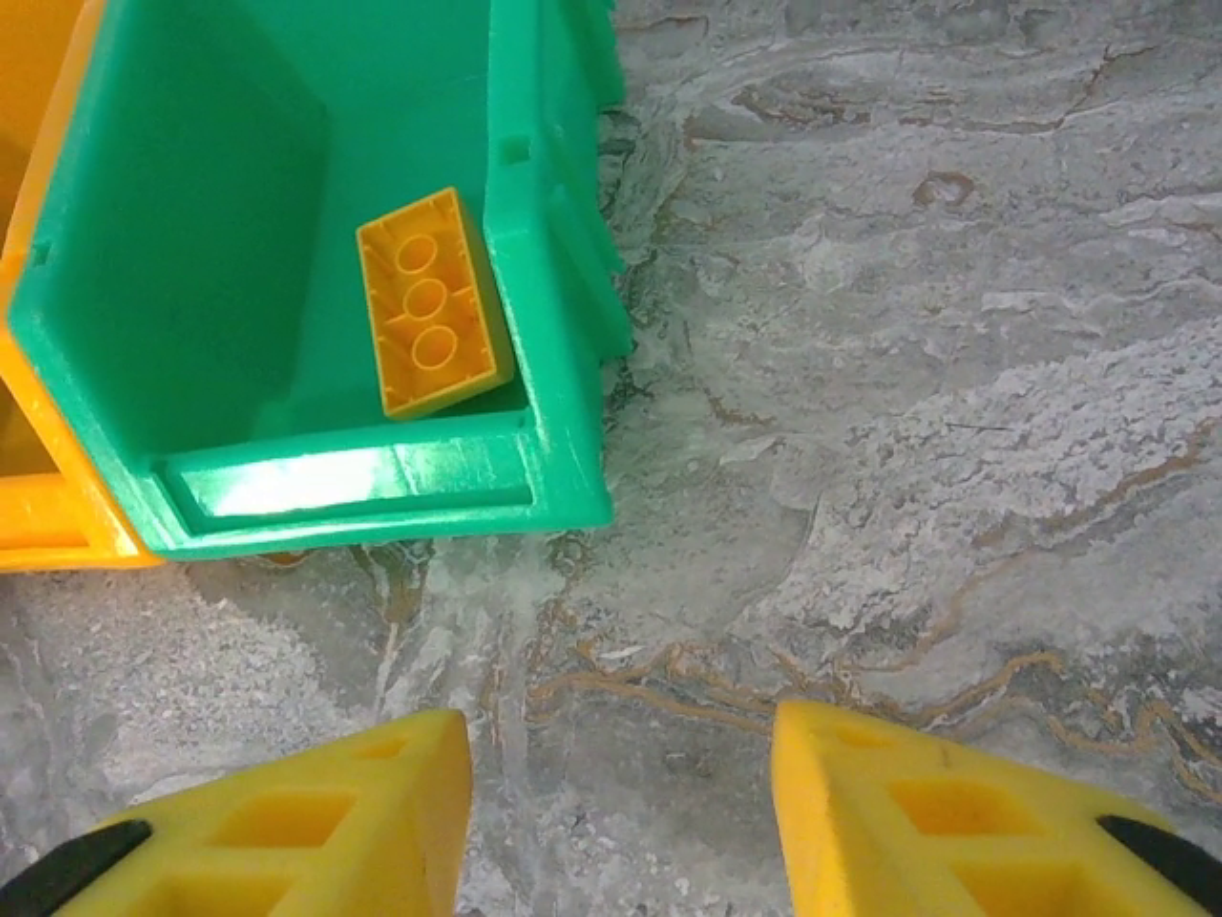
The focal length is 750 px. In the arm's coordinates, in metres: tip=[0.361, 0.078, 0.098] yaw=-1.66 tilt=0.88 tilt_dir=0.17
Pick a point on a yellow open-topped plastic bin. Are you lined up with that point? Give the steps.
Yellow open-topped plastic bin: pixel (62, 520)
Going straight down, the gripper lands at: (730, 754)
Error right in the image ≈ -0.160 m
Error up in the image ≈ 0.057 m
Image right, in the arm's axes = (cos(yaw), sin(yaw)) = (cos(-1.66), sin(-1.66)) = (-0.089, -0.996)
Image up, in the arm's axes = (-sin(yaw), cos(yaw)) = (0.996, -0.089)
Move = error right × image right + error up × image up = -0.160 × (-0.089, -0.996) + 0.057 × (0.996, -0.089) = (0.071, 0.154) m
Goal = tip + move = (0.361, 0.078) + (0.071, 0.154) = (0.432, 0.232) m
Distance to move = √(0.071² + 0.154²) = 0.170 m
Lined up (within 0.02 m)? 0.170 ≥ 0.02, so no
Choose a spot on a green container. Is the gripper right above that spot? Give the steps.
Green container: pixel (188, 316)
Going straight down, the gripper lands at: (730, 754)
Error right in the image ≈ -0.129 m
Error up in the image ≈ 0.111 m
Image right, in the arm's axes = (cos(yaw), sin(yaw)) = (cos(-1.66), sin(-1.66)) = (-0.089, -0.996)
Image up, in the arm's axes = (-sin(yaw), cos(yaw)) = (0.996, -0.089)
Move = error right × image right + error up × image up = -0.129 × (-0.089, -0.996) + 0.111 × (0.996, -0.089) = (0.122, 0.119) m
Goal = tip + move = (0.361, 0.078) + (0.122, 0.119) = (0.483, 0.197) m
Distance to move = √(0.122² + 0.119²) = 0.170 m
Lined up (within 0.02 m)? 0.170 ≥ 0.02, so no
